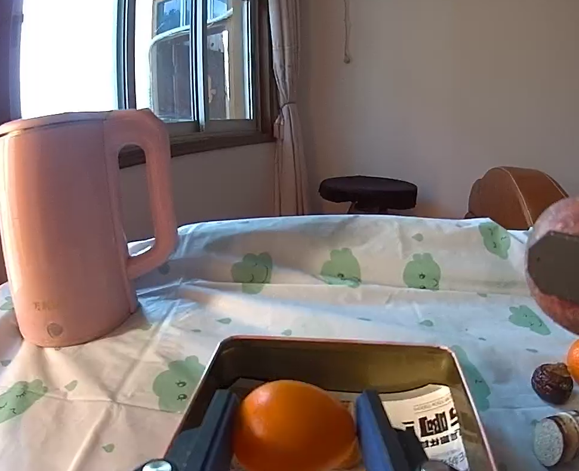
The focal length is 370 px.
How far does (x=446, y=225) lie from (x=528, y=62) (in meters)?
2.380

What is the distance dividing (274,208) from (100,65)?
1515 millimetres

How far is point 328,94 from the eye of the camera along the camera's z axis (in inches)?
97.82

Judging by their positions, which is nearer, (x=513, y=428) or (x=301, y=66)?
(x=513, y=428)

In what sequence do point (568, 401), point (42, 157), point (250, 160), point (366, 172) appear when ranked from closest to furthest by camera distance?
point (568, 401) → point (42, 157) → point (250, 160) → point (366, 172)

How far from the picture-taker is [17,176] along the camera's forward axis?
250 mm

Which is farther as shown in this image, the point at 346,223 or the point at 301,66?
the point at 301,66

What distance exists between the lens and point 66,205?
27.8 centimetres

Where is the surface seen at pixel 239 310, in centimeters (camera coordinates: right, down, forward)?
(-4.8, 7.0, 34.1)

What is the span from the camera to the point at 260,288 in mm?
368

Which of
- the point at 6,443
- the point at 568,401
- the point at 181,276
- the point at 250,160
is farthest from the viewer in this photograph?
the point at 250,160

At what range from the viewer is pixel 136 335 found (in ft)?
1.012

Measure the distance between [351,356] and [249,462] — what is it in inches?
5.43

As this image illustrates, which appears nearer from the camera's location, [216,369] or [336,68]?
[216,369]

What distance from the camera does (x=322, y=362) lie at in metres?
0.223

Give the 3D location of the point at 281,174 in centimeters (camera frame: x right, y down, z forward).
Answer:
(-5.4, -40.6, 240.4)

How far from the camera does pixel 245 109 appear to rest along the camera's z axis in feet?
7.376

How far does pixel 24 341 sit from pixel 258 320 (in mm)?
250

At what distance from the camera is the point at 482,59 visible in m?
2.031

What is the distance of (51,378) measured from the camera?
9.51 inches

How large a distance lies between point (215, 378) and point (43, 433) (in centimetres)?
13.5

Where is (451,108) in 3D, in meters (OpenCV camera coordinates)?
(1.072, -0.909, 2.211)

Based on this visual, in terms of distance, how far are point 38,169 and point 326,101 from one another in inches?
97.09
